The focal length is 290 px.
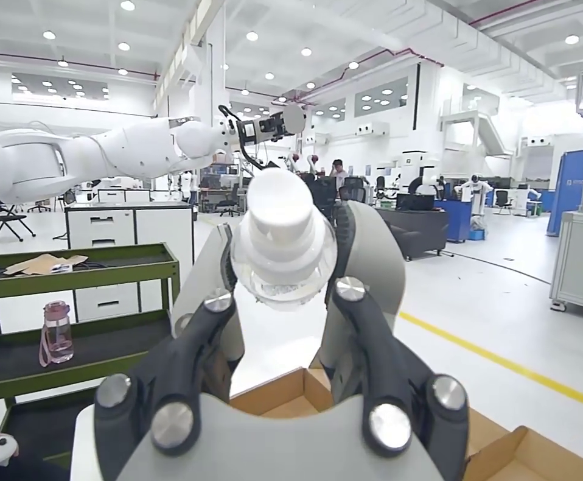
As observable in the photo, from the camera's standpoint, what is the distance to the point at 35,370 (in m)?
0.952

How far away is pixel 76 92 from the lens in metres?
6.314

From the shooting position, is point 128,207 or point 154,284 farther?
point 154,284

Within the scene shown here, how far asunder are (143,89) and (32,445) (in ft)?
25.308

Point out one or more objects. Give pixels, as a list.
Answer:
- white bottle (278, 207)

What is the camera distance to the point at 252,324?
2.151 metres

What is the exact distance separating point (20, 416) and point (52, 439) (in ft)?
0.748

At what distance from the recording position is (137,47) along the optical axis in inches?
214.85

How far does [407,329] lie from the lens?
6.666 ft

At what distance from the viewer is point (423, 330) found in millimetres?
2019

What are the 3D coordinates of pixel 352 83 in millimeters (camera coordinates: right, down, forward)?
(1355, -3591, 6417)

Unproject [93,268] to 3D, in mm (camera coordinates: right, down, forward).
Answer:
(-631, 91, 919)

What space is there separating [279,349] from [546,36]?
6.530 meters

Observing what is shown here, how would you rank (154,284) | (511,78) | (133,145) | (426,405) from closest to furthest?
(426,405) < (133,145) < (154,284) < (511,78)

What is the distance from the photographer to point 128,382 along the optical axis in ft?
0.235

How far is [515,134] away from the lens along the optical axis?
5896 mm

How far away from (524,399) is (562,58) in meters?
6.593

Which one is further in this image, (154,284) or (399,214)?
(399,214)
